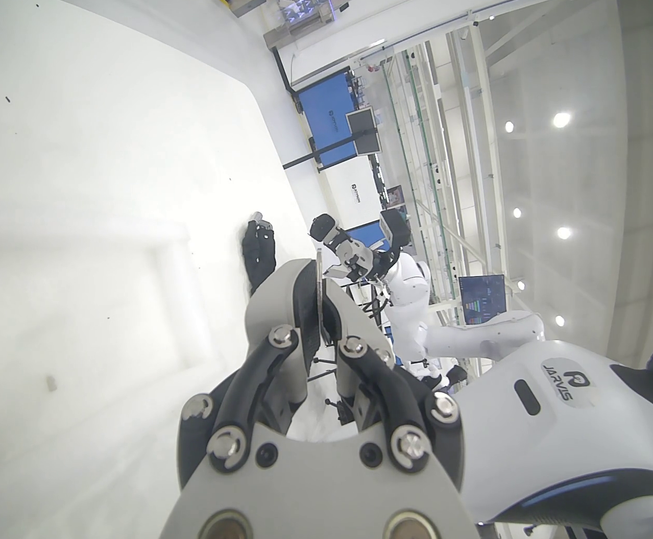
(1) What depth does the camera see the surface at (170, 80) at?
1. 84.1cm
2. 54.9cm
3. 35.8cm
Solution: 3.
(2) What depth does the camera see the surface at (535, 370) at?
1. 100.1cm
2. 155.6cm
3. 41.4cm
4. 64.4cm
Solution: 3.
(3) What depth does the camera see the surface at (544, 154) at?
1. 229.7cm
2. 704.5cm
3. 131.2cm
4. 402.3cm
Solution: 4.
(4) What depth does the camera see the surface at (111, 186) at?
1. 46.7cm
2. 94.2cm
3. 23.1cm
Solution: 3.
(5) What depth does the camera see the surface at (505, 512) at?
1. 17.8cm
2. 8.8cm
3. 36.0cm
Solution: 3.
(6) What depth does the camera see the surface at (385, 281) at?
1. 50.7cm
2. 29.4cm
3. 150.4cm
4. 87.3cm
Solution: 1.
